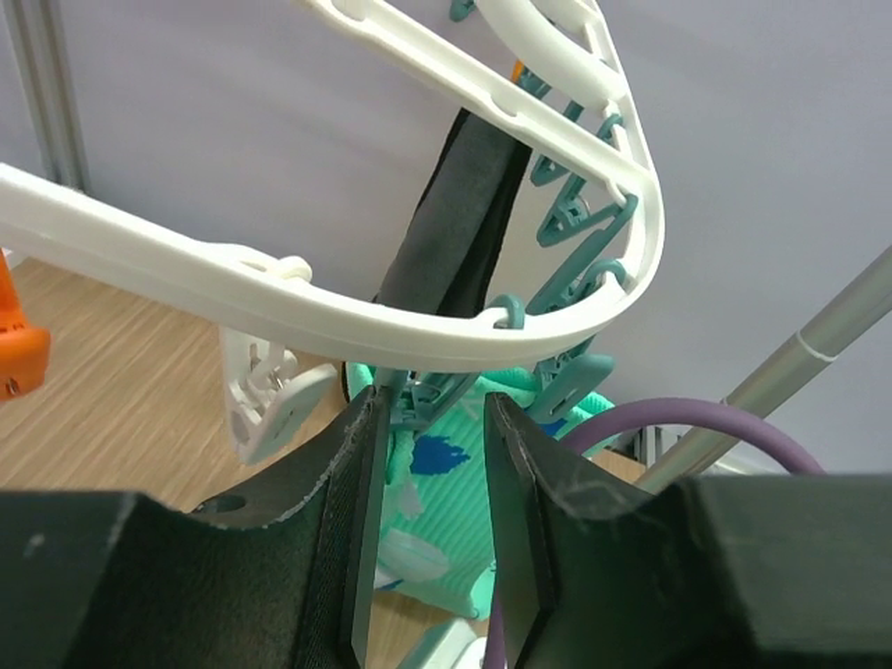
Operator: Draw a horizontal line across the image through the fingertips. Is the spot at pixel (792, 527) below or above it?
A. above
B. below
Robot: B
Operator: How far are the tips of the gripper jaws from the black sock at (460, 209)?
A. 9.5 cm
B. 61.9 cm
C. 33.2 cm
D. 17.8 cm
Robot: A
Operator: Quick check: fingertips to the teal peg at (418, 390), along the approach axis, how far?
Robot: 1.1 cm
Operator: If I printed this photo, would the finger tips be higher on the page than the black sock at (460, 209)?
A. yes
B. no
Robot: B
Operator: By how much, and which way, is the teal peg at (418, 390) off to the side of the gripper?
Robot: left by 0.5 cm
